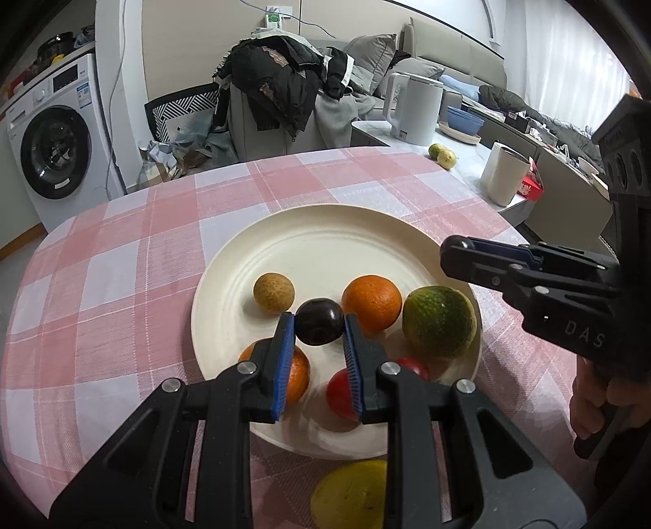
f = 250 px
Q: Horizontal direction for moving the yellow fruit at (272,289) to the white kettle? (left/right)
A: Right
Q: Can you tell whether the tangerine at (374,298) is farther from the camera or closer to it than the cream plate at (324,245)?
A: Closer
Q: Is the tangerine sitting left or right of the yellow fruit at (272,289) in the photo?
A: Right
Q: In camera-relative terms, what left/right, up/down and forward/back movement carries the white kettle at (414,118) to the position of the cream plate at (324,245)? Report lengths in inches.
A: 13.4 in left, 19.1 in down and 20.3 in back
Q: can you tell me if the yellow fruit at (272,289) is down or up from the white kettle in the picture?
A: Down
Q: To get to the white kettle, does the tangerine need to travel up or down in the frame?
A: Up
